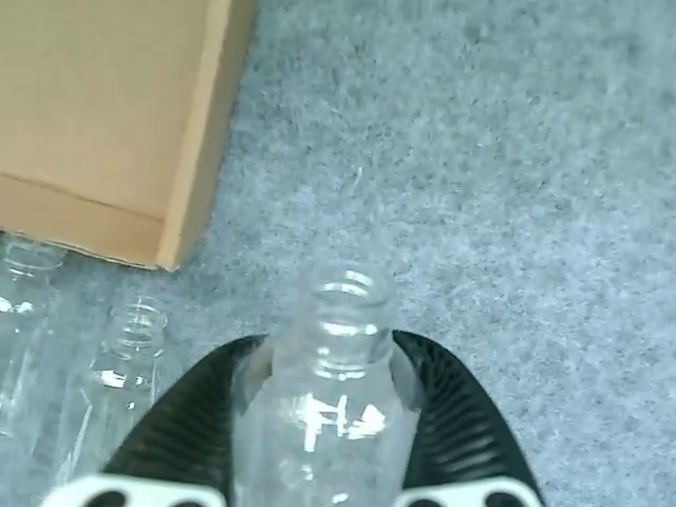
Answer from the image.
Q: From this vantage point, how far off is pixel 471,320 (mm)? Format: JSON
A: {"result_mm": 199}
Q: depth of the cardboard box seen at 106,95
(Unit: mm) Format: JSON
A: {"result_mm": 172}
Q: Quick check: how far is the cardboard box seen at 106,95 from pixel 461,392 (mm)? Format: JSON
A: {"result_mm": 158}
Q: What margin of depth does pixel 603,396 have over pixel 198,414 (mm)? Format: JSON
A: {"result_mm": 120}
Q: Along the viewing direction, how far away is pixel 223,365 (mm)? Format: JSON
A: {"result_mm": 105}
